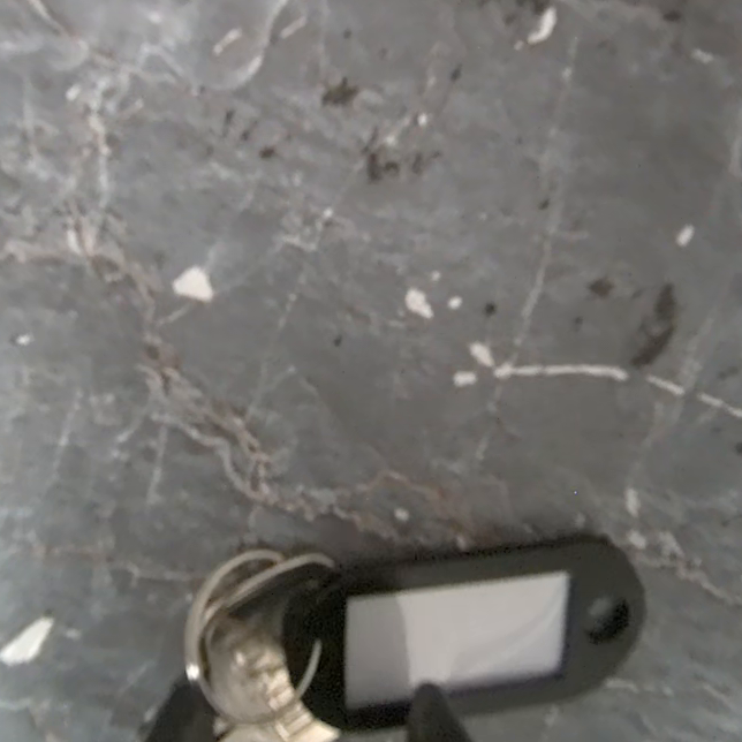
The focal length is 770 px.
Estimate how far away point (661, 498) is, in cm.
10.3
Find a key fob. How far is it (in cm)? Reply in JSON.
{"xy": [515, 627], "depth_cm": 10.2}
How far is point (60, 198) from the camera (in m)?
0.083
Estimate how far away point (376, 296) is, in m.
0.091
